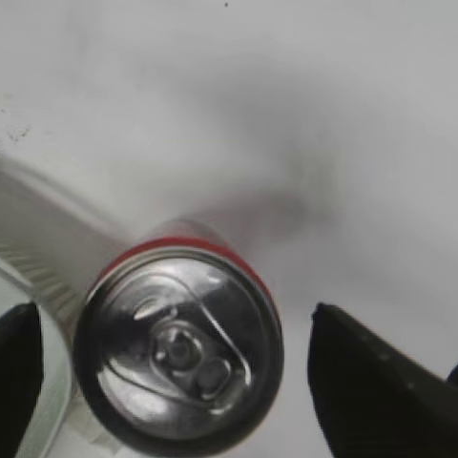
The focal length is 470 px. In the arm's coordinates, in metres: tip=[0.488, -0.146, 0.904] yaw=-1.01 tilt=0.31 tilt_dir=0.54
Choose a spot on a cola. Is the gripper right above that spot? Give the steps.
Cola: at (177, 363)
Where the gripper would land: (174, 342)
Gap right in the picture: about 0.000 m
Gap up in the picture: about -0.001 m
Picture right, in the arm's axes = (cos(yaw), sin(yaw)) = (cos(-1.01), sin(-1.01)) = (0.532, -0.847)
Picture up, in the arm's axes = (-sin(yaw), cos(yaw)) = (0.847, 0.532)
Move = gap right * picture right + gap up * picture up = 0.000 * (0.532, -0.847) + (-0.001) * (0.847, 0.532) = (-0.001, -0.001) m
New position = tip + move = (0.488, -0.146) + (-0.001, -0.001) = (0.487, -0.147) m
Length of the move = sqrt((-0.001)^2 + (-0.001)^2) = 0.001 m
Lined up (within 0.02 m)? 0.001 < 0.02, so yes
